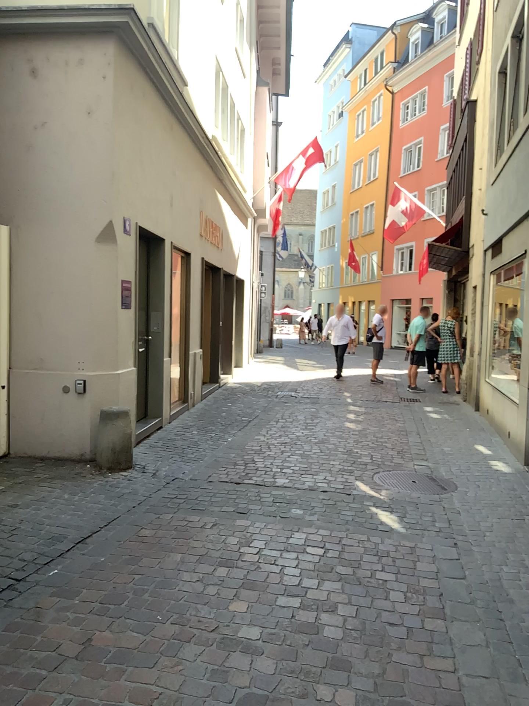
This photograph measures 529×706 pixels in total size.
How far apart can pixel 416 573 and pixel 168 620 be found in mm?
1448

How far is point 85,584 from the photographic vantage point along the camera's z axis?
304cm

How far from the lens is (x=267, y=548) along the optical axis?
11.8ft

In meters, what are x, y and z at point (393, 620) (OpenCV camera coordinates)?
(0.61, 1.28, 2.81)

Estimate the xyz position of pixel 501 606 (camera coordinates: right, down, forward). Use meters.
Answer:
(1.20, 1.30, 3.00)

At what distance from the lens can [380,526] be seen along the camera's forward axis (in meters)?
4.07

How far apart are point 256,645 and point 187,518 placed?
1621 millimetres

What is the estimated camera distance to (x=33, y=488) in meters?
4.65

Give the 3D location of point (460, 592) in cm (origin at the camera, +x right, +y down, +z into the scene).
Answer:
(103, 128, 313)

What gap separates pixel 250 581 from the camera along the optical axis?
10.3ft

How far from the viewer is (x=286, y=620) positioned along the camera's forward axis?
2746mm

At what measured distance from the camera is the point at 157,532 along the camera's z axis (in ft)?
12.4

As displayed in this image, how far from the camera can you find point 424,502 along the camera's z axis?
4652mm

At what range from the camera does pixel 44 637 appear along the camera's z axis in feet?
8.34
